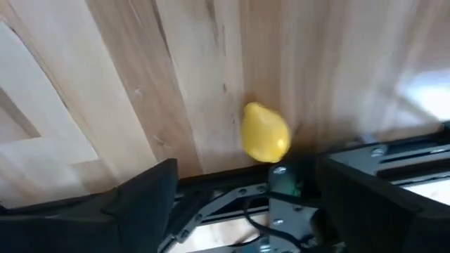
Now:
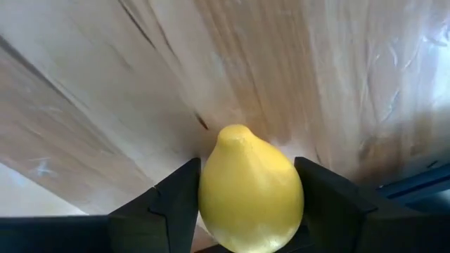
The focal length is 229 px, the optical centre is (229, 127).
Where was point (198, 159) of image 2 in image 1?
on the gripper
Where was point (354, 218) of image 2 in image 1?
on the gripper
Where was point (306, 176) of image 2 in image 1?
on the gripper
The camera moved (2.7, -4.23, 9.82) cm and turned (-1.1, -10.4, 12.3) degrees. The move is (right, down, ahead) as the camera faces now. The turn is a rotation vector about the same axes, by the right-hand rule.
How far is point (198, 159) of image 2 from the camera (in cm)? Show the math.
In image 1: it moves with the camera, so can't triangulate
Depth: about 10.4 cm
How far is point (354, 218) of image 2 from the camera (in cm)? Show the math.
In image 1: it moves with the camera, so can't triangulate
Depth: about 6.2 cm
